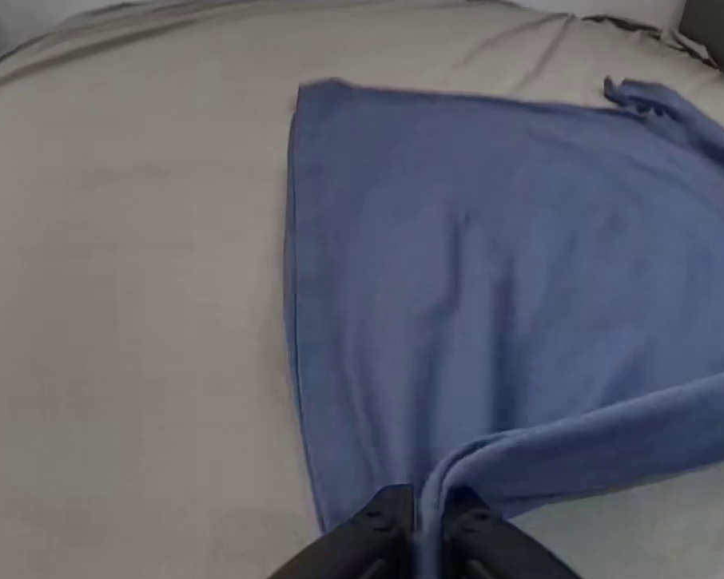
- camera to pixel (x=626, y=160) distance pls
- approximately 39.4 centimetres
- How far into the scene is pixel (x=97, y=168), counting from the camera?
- approximately 38.0 centimetres
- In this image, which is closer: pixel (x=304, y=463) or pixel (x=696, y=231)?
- pixel (x=304, y=463)
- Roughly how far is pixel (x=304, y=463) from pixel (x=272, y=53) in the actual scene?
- approximately 60.5 centimetres
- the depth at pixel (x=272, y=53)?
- approximately 61.1 centimetres
